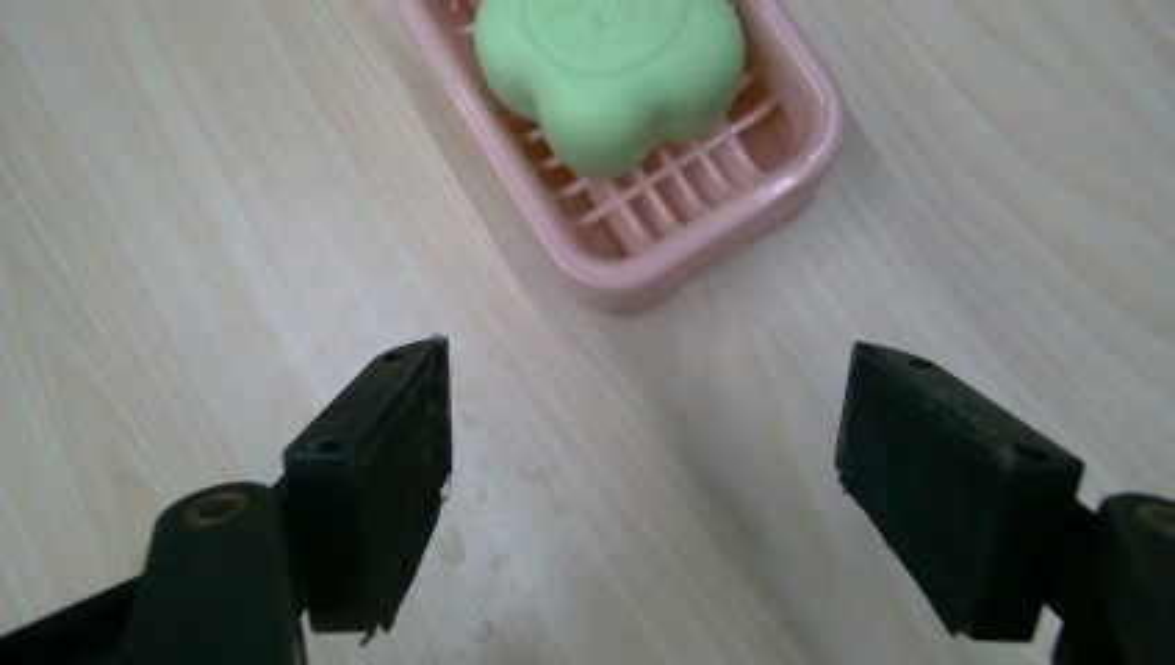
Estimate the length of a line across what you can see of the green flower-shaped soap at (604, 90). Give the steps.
True span ≈ 5.9 cm
Endpoints: (491, 90), (738, 90)
Span in pixels = 738 - 491 = 247 px
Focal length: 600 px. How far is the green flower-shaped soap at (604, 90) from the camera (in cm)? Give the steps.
Distance from the camera = focal length * true span / span in pixels = 600 * 5.9 / 247 = 14.3 cm
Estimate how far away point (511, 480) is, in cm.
18.0
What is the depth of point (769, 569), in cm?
17.0
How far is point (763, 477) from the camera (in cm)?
17.3
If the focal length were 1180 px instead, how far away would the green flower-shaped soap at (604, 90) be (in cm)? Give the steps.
Distance from the camera = focal length * true span / span in pixels = 1180 * 5.9 / 247 = 28.2 cm
